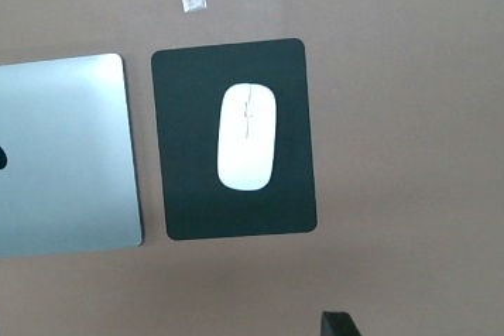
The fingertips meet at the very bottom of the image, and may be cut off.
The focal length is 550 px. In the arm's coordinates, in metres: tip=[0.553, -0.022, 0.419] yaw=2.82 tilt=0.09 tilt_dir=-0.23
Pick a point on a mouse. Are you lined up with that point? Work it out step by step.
Mouse: pixel (247, 137)
Where the gripper would land: (222, 137)
Offset right in the image ~ 0.027 m
Offset up in the image ~ -0.001 m
Image right, in the arm's axes = (cos(yaw), sin(yaw)) = (cos(2.82), sin(2.82)) = (-0.949, 0.316)
Image up, in the arm's axes = (-sin(yaw), cos(yaw)) = (-0.316, -0.949)
Move = offset right * image right + offset up * image up = 0.027 * (-0.949, 0.316) + (-0.001) * (-0.316, -0.949) = (-0.025, 0.009) m
New position = tip + move = (0.553, -0.022) + (-0.025, 0.009) = (0.528, -0.013) m
Length of the move = sqrt((-0.025)**2 + 0.009**2) = 0.027 m
Lined up (within 0.02 m)? 0.027 >= 0.02, so no
